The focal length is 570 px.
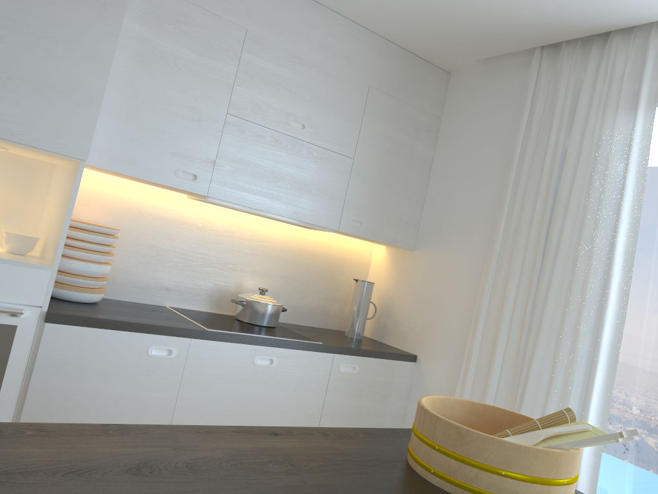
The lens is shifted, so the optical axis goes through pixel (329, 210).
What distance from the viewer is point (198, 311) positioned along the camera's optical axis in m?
3.13

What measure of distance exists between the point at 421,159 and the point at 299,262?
984 millimetres

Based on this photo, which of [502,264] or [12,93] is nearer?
[12,93]

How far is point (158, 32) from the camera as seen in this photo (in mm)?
2564

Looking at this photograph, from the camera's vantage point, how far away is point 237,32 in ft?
9.12

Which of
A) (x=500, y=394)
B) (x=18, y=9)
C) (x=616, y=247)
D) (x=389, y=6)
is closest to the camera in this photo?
(x=18, y=9)

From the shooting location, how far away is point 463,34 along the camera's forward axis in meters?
3.04

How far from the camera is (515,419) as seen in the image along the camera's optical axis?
1.49 m

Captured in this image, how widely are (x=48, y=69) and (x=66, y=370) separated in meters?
1.16

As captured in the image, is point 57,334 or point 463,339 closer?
point 57,334

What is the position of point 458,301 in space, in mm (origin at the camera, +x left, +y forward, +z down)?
(-718, 3152, 500)

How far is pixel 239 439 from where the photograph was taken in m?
1.23

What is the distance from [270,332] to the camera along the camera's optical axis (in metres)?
2.89

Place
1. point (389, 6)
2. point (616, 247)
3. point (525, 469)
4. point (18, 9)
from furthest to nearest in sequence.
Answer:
point (389, 6), point (616, 247), point (18, 9), point (525, 469)

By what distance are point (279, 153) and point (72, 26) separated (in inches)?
44.7

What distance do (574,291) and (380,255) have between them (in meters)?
1.46

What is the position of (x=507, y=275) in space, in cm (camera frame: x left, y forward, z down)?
(-90, 286, 32)

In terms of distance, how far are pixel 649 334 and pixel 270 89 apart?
2.07 m

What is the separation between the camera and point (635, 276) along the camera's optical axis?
8.22 ft

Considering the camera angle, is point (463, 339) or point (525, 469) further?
point (463, 339)

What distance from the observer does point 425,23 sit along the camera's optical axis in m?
3.01

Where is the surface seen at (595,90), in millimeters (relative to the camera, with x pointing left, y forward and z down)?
(-1261, 2686, -569)

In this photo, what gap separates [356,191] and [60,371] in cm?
175
